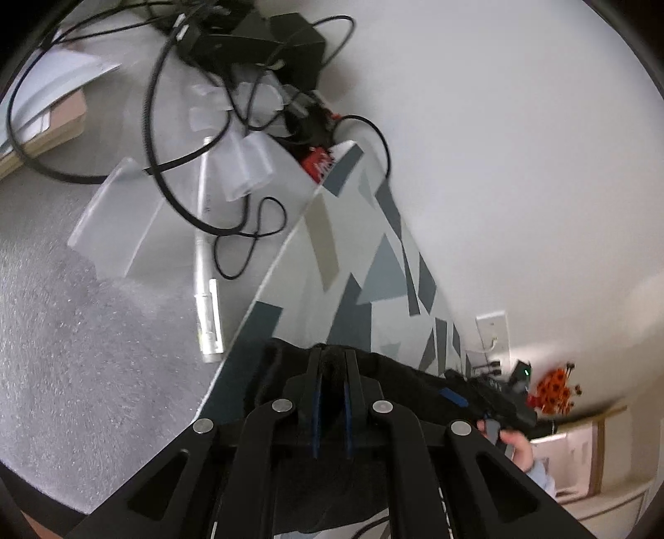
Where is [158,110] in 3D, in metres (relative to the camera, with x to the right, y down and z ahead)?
(-0.111, -0.111, 0.104)

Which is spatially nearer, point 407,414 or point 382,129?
point 407,414

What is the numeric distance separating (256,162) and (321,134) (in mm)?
219

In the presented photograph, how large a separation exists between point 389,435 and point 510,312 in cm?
64.9

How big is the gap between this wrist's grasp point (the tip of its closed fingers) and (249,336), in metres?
0.048

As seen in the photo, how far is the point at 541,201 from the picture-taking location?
0.319m

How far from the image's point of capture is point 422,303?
0.434 m

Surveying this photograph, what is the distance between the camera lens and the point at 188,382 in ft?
0.336

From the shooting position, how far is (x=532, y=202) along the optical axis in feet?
1.076

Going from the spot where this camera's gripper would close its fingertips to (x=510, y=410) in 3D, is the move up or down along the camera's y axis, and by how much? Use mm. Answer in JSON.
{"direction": "down", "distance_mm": 155}

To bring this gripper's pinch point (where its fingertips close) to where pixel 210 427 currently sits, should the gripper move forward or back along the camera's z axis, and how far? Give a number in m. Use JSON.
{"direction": "back", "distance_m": 0.068}

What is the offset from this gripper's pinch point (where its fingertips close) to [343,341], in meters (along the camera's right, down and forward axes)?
(0.009, 0.016, 0.096)

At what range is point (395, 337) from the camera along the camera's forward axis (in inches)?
12.65

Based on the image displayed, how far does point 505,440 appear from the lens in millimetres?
269

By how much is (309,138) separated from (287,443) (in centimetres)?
32.0

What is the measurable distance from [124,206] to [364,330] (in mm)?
236

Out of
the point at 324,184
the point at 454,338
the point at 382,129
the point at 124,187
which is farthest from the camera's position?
the point at 454,338

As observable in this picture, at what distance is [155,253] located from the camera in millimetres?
102

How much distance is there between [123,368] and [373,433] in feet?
0.343

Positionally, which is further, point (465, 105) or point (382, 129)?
point (382, 129)

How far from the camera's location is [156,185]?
10.3 cm

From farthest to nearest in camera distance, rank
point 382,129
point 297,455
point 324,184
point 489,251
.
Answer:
point 489,251 > point 382,129 > point 324,184 > point 297,455

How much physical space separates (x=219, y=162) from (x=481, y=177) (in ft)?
1.274

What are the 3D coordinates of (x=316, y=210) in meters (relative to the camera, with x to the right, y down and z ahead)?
(-0.015, -0.067, 0.220)

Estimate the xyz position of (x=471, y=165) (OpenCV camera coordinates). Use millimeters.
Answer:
(220, -191, 330)

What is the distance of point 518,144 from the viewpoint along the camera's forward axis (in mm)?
269

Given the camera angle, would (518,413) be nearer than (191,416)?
No
